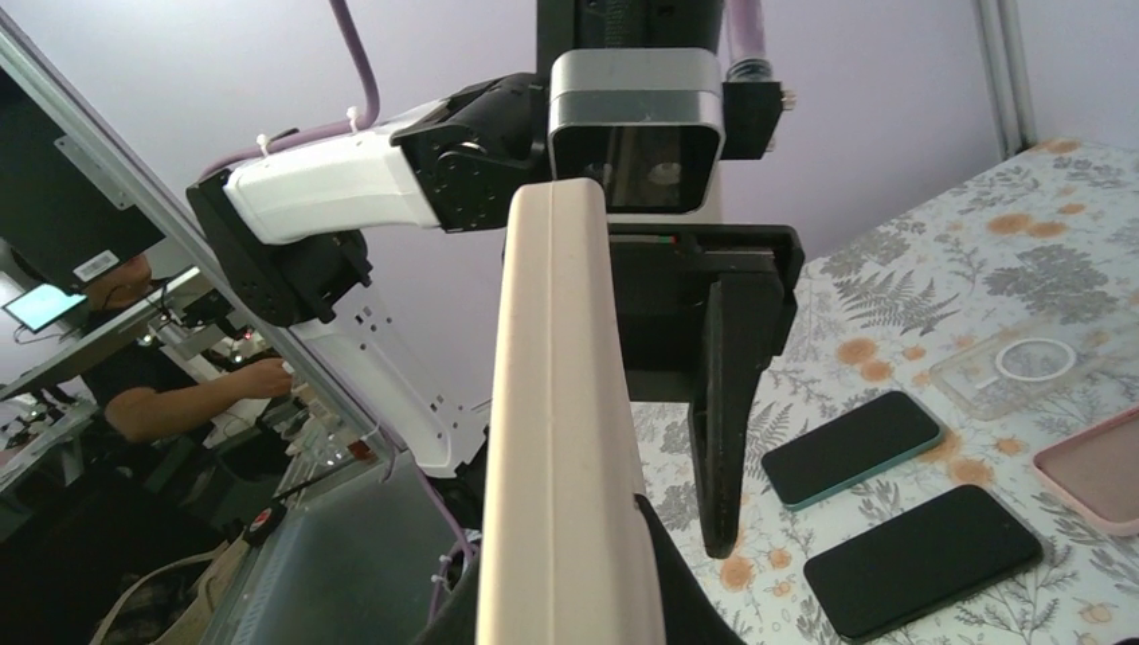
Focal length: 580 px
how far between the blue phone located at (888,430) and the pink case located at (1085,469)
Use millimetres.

About 132 mm

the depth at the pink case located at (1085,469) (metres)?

About 0.406 m

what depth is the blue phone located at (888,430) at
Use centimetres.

About 50.6 cm

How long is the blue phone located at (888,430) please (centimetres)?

About 14.6 cm

